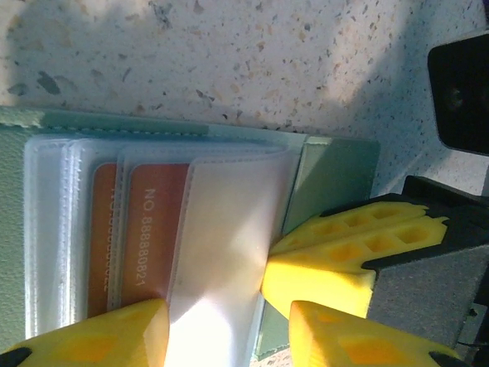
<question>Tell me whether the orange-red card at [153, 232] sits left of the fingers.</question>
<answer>yep</answer>
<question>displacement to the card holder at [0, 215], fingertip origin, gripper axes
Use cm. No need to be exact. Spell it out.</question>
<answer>left five centimetres, up four centimetres and back one centimetre</answer>
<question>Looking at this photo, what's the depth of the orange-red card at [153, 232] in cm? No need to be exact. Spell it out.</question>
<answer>eight centimetres</answer>
